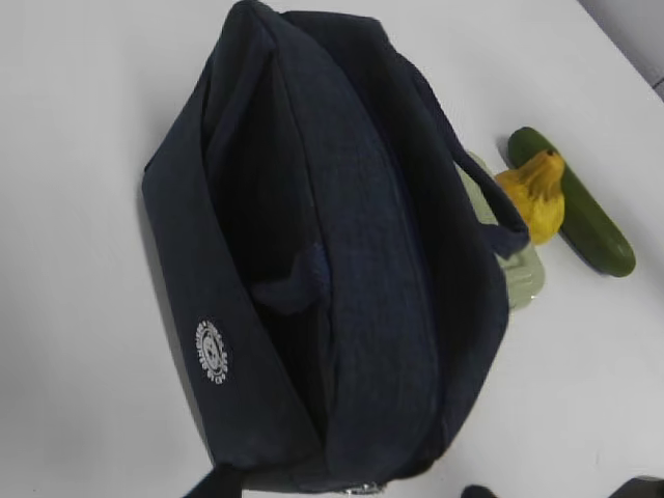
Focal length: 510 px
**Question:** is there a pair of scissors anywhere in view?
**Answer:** no, there aren't any scissors in view.

**Question:** The round white emblem @ (212, 352) further away than the spot at (574, 121)? Yes or no?
**Answer:** no

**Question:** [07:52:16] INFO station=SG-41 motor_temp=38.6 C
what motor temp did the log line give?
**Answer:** the motor temp was 38.6 c.

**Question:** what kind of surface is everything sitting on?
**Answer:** it's all on a plain, smooth white surface.

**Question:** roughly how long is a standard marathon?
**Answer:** about 42.2 km

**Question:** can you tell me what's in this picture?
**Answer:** a dark navy fabric bag with a round white emblem lies on a white surface, with a yellow gourd-like item, a long dark green vegetable and something pale green partly hidden behind it.

